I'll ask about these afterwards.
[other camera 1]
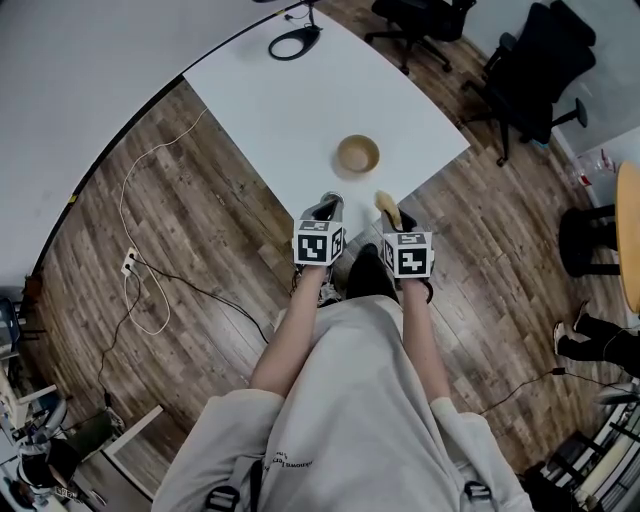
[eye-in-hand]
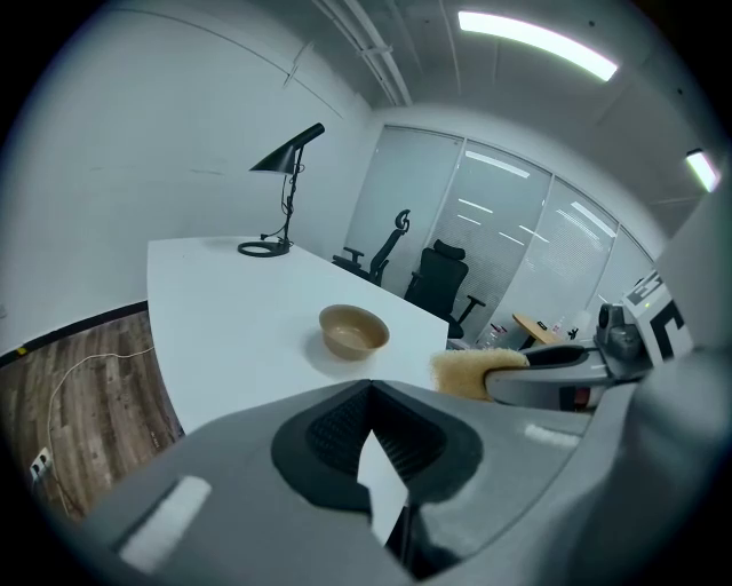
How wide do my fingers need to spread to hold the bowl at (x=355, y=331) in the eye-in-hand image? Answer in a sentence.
The bowl at (x=355, y=331) in the eye-in-hand image is approximately 4.2 inches in width.

